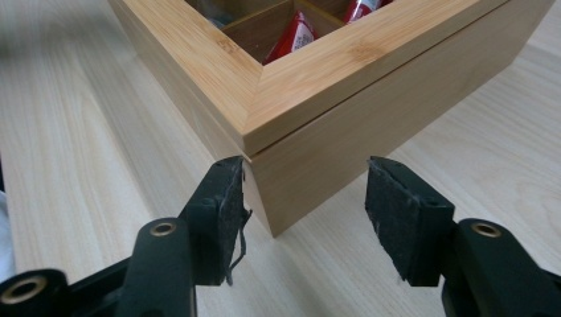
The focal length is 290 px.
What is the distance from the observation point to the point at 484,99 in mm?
204

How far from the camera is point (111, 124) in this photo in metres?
0.22

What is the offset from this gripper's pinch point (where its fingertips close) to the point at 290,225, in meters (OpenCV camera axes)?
(-0.003, 0.031, 0.047)

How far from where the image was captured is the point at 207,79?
0.10 meters

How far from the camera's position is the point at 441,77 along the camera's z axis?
0.15 m

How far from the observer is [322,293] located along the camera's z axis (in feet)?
0.46

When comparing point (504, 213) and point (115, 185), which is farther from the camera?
point (115, 185)

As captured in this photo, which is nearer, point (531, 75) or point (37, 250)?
point (37, 250)

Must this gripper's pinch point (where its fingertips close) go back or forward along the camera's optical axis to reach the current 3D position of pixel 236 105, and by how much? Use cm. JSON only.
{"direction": "back", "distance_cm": 1.7}

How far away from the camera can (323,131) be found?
113 mm

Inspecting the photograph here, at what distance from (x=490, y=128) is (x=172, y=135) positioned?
21.8 centimetres

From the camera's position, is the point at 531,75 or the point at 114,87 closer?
the point at 531,75

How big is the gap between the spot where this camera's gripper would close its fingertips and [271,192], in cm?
1.7

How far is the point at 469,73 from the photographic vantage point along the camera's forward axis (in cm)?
17.6

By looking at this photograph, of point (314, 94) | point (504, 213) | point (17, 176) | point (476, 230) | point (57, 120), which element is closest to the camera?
point (476, 230)

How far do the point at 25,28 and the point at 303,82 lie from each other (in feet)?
1.28

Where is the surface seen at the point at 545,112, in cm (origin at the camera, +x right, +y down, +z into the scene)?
(18.0, -3.1, 19.3)

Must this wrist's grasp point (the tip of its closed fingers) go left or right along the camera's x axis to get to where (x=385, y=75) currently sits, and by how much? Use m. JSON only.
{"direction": "right", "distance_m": 0.034}

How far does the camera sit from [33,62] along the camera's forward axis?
11.08 inches

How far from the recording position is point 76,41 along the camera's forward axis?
0.980ft

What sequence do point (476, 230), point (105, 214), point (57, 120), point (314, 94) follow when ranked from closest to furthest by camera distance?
1. point (476, 230)
2. point (314, 94)
3. point (105, 214)
4. point (57, 120)

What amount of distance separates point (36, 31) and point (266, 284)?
378 millimetres

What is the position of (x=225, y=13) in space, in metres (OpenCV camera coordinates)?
(-0.040, -0.106, 0.209)

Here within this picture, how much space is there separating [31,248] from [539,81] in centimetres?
35.7

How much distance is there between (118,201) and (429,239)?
0.18m

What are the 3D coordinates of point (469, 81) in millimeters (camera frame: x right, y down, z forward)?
(123, -50, 186)

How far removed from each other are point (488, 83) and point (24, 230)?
1.082 feet
